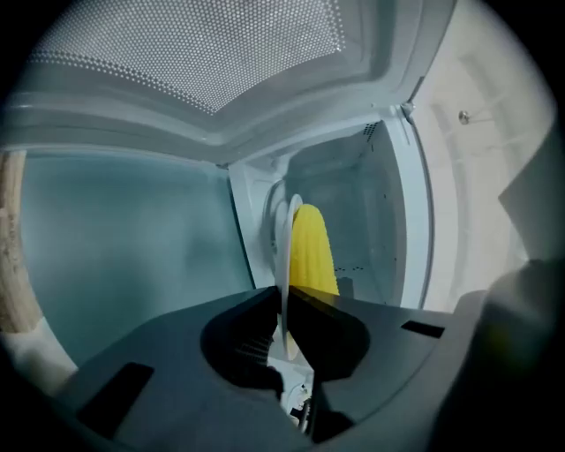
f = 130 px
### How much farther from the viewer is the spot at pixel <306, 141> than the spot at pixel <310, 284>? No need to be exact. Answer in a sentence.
With the spot at pixel <310, 284> set to zero depth, the spot at pixel <306, 141> sits at 5 centimetres.

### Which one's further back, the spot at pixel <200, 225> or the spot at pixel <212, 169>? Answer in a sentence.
Comparing the spot at pixel <212, 169> and the spot at pixel <200, 225>, the more distant object is the spot at pixel <212, 169>.

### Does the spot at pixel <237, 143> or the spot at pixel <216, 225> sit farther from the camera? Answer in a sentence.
Of the spot at pixel <237, 143> and the spot at pixel <216, 225>, the more distant from the viewpoint is the spot at pixel <216, 225>.

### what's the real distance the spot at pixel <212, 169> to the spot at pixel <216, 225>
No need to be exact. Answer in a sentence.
The direct distance between the spot at pixel <212, 169> and the spot at pixel <216, 225> works out to 8 centimetres.

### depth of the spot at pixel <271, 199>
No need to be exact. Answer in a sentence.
Seen from the camera, the spot at pixel <271, 199> lies at a depth of 22 centimetres.

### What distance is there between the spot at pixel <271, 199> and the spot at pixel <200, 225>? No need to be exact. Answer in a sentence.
The real-world distance between the spot at pixel <271, 199> and the spot at pixel <200, 225> is approximately 12 centimetres.

